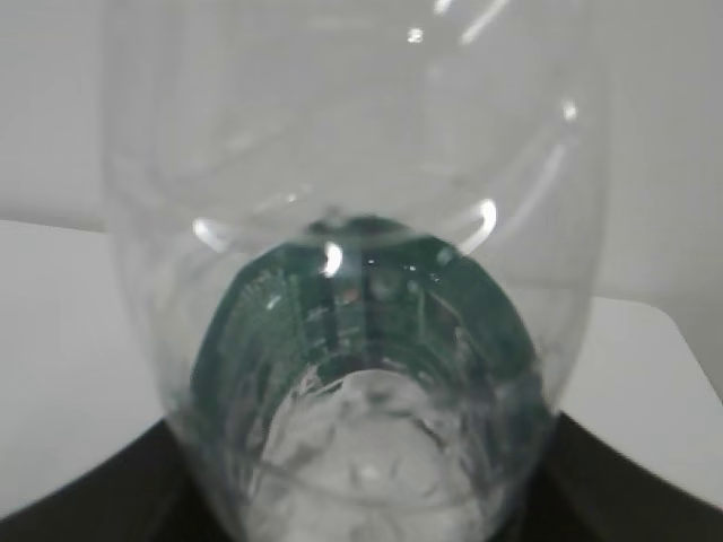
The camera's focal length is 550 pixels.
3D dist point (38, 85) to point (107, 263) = 0.177m
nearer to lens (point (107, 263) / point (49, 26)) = point (49, 26)
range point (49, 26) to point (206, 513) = 0.527m
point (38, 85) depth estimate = 0.516m
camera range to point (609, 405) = 0.427m
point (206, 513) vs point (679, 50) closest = point (206, 513)
